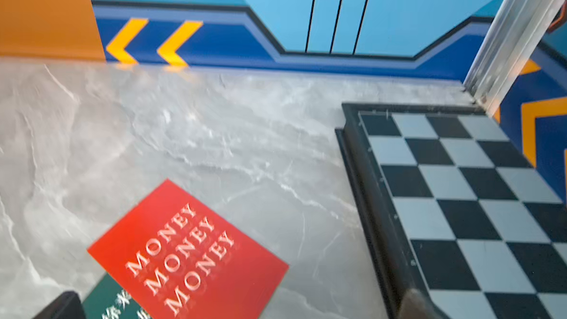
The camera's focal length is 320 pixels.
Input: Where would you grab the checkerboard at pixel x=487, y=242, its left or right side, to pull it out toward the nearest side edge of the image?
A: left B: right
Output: B: right
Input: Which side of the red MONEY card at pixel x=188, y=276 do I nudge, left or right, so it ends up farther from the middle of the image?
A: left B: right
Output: B: right
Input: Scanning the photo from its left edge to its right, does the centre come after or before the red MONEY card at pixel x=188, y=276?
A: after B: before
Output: A: after
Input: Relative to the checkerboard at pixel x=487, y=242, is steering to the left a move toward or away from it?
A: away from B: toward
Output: A: away from
